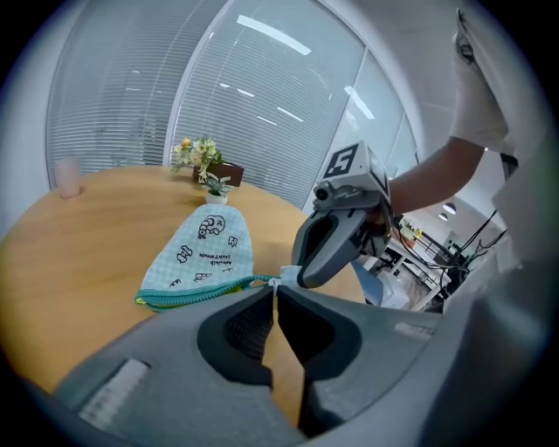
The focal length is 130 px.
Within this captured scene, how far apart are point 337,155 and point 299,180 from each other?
37.23 inches

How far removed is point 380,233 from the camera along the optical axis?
0.15 m

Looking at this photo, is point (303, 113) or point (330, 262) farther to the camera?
point (303, 113)

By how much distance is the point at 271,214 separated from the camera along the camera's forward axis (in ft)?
1.58

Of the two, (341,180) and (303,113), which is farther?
(303,113)

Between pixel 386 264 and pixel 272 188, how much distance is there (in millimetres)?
2250

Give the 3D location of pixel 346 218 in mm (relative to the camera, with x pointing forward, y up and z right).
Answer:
(148, 4, 81)

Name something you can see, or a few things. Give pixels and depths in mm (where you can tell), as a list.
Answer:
- pale cup (65, 177)
- small potted plant (210, 179): 328 mm
- light-blue checked pouch (205, 248)

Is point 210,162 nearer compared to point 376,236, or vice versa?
point 376,236

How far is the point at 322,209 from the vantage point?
0.645ft

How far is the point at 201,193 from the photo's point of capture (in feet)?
1.36

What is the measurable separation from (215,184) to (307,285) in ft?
1.06

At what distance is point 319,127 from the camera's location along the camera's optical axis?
894 millimetres

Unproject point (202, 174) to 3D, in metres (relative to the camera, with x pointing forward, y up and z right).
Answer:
(0.398, 0.164, -0.259)

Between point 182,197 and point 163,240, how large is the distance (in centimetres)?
20.5

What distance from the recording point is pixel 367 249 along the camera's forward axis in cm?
17.3

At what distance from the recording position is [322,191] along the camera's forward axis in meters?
0.18

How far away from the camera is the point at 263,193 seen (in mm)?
706
